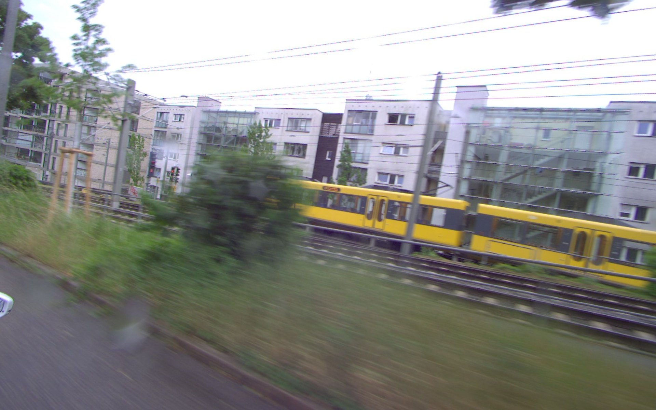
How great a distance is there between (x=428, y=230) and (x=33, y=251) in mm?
18049

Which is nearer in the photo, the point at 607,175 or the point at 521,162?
the point at 607,175

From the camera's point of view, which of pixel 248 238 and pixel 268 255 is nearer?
pixel 248 238

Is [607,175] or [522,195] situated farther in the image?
[522,195]

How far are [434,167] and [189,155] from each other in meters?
34.5

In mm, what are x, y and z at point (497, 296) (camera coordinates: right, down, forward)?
(3889, 1830, 7777)

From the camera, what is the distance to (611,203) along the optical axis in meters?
23.0

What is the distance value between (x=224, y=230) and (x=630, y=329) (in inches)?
306

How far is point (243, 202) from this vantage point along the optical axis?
12.8 ft

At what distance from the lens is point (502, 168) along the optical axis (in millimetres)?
27399

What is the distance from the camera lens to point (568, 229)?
16.5 m

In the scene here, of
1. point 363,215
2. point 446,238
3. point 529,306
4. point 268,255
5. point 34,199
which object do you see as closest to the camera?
point 268,255

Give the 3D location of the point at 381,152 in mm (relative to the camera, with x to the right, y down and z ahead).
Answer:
(4977, -5623, 32134)

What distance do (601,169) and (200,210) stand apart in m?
28.1

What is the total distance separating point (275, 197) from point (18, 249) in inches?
200

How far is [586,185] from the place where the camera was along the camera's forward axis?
2595 centimetres

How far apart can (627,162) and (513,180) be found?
292 inches

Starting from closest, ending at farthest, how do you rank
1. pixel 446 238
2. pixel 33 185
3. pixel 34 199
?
pixel 34 199, pixel 33 185, pixel 446 238

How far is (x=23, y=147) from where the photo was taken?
64466 mm

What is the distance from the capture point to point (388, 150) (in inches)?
1261

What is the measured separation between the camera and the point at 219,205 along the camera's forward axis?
4.00 meters

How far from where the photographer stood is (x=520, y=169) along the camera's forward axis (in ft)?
93.4

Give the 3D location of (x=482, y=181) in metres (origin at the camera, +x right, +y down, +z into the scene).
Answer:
(12.17, -2.53, 26.81)
